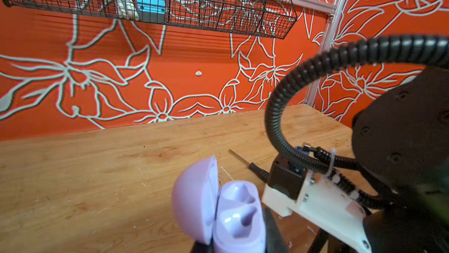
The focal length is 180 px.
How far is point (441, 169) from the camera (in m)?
0.079
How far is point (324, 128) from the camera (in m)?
0.683
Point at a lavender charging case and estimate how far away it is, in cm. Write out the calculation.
Pixel: (221, 213)
Opposite edges: (199, 242), (259, 200)
Span in the image = √((259 − 199)² + (242 − 200)²) = 73 px
Physical span ≈ 2.8 cm
Depth = focal length × physical span / span in the image = 180 × 2.8 / 73 = 6.9 cm
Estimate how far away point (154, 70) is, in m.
0.535
